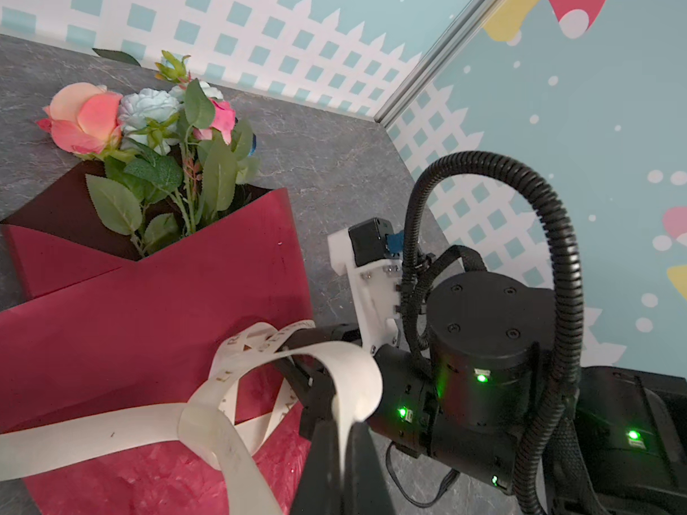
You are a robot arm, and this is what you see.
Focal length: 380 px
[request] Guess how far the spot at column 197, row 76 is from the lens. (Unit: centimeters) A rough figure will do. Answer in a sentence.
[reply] The camera is separated from the spot at column 197, row 76 by 58 cm.
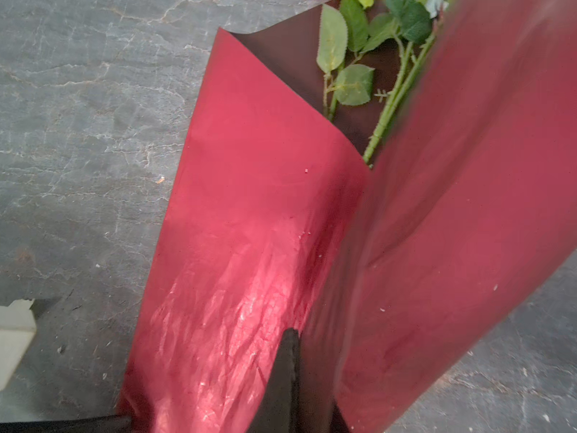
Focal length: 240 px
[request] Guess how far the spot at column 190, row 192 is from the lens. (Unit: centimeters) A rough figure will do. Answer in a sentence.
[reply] The camera is separated from the spot at column 190, row 192 by 21 cm.
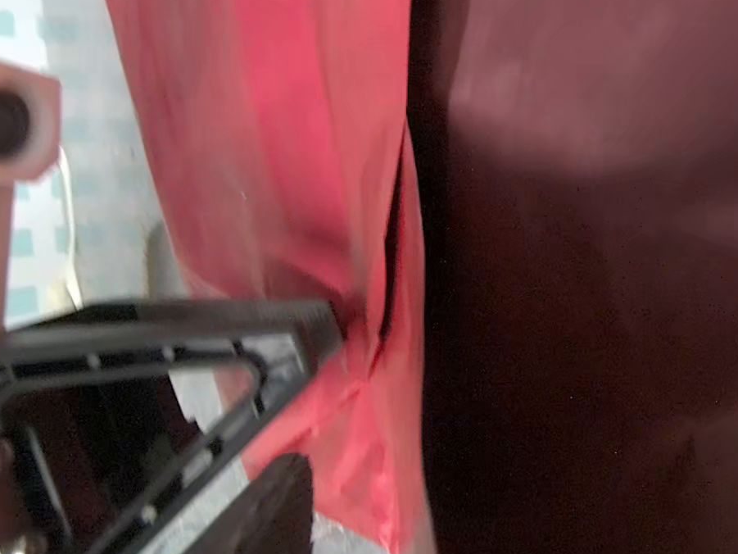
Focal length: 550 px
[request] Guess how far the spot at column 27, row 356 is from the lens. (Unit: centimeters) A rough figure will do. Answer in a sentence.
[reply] The camera is separated from the spot at column 27, row 356 by 15 cm.
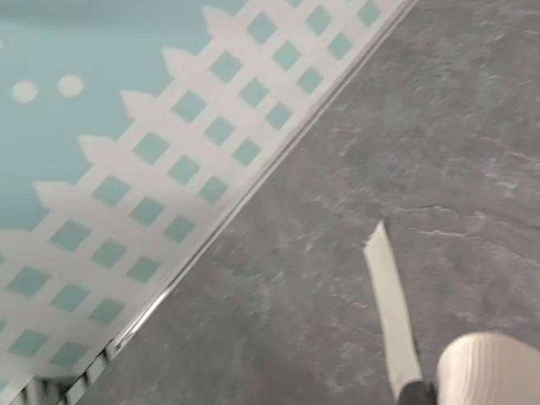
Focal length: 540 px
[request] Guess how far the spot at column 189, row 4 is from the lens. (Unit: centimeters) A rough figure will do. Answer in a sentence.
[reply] The camera is separated from the spot at column 189, row 4 by 62 cm.
